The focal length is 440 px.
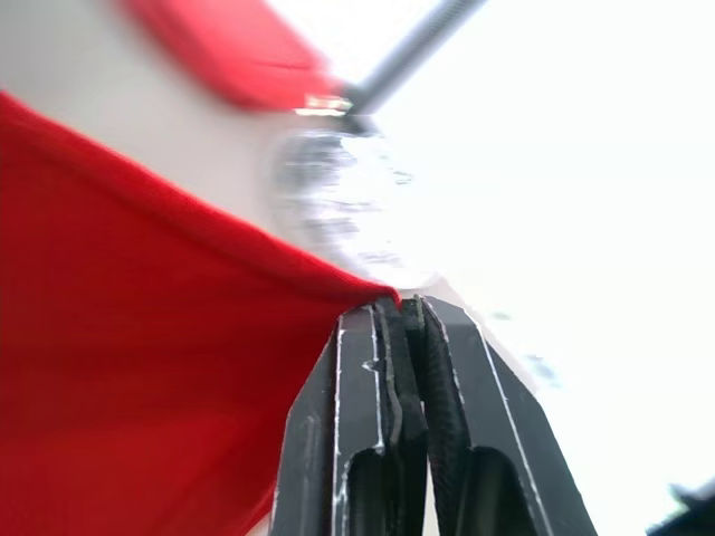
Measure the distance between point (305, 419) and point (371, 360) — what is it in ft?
0.044

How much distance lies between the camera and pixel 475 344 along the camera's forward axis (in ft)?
0.233

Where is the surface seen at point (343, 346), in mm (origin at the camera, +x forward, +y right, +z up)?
(71, -2, -13)

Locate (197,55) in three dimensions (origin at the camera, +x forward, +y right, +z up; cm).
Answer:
(41.7, -15.4, 20.4)

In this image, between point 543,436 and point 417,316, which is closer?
point 543,436

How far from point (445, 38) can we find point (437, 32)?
15 mm

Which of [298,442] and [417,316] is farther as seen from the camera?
[417,316]

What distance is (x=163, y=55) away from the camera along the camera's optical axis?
0.399 metres

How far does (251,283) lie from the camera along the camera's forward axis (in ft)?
0.299

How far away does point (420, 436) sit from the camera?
0.197 feet

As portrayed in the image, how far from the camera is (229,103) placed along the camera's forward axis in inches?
16.80

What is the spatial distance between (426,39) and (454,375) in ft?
2.293

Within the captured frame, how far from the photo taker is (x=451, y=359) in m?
0.068

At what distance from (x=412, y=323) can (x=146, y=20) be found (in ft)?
1.491

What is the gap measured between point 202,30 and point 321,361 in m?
0.452

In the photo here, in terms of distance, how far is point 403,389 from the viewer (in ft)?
0.216

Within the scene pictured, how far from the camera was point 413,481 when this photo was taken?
6.1cm

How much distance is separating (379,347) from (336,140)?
1.525 ft

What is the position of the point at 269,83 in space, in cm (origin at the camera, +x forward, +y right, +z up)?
(44.1, -8.9, 18.6)

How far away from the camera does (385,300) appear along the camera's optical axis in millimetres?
87

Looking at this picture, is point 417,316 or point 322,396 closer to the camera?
point 322,396
